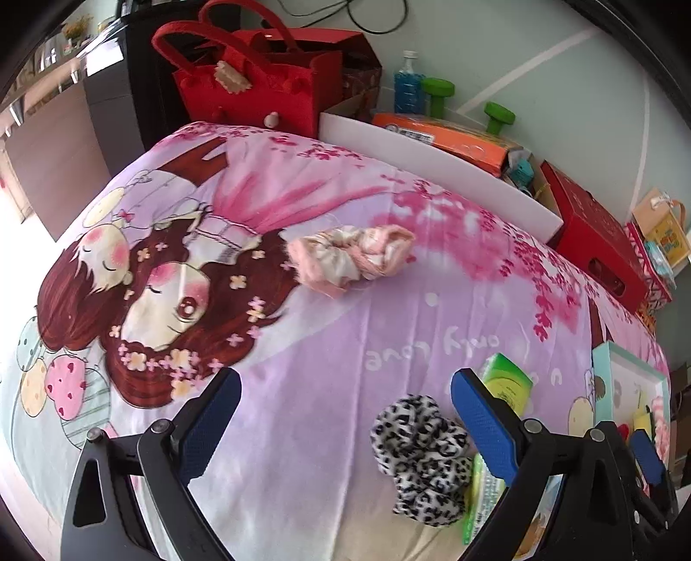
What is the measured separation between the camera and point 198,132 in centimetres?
31.0

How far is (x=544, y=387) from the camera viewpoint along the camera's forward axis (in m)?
0.192

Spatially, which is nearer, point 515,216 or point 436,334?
point 436,334

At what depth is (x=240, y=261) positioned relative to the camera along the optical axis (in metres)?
0.213

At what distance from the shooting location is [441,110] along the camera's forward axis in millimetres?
455

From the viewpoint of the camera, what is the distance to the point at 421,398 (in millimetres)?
156

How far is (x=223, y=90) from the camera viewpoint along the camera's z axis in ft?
1.024

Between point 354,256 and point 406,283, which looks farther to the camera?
point 406,283

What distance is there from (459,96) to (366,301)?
584 mm

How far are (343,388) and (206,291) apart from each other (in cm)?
13.0

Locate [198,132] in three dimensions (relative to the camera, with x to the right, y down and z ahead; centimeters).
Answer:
(-23.0, -26.1, 31.4)

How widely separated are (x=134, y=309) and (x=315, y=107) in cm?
34.9

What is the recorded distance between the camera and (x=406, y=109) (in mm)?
476

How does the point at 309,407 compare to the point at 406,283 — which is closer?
the point at 309,407

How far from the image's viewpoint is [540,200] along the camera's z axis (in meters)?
0.375

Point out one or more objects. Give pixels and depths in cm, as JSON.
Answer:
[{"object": "bed", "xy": [328, 328], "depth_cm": 19.4}]

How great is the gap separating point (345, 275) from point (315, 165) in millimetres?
188

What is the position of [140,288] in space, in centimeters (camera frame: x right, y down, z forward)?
(-18.0, -0.7, 18.4)
